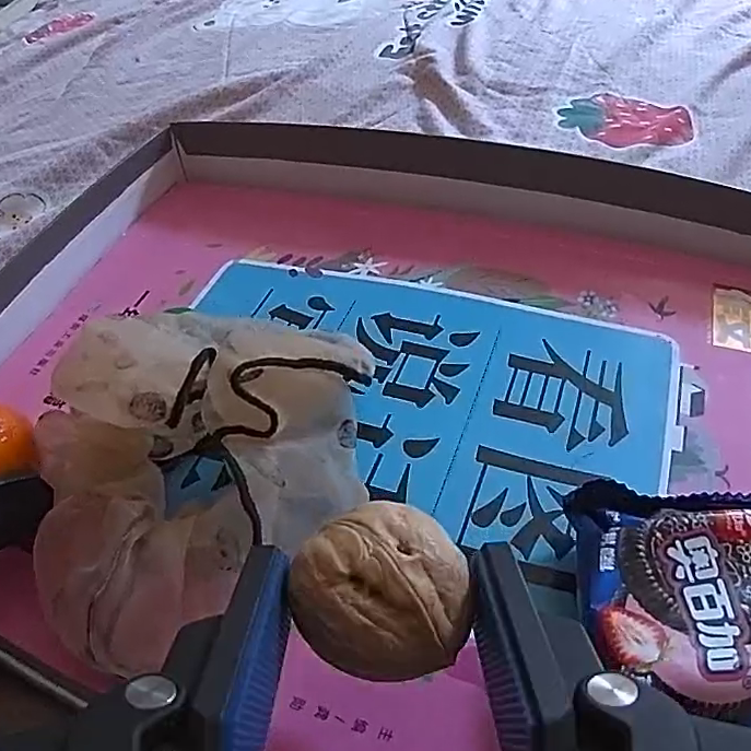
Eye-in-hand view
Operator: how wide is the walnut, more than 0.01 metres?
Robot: Yes
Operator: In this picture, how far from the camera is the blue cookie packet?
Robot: From the viewpoint of this photo, the blue cookie packet is 0.119 metres away.
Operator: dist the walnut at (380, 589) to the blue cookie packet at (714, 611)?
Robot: The actual distance between the walnut and the blue cookie packet is close to 0.069 metres.
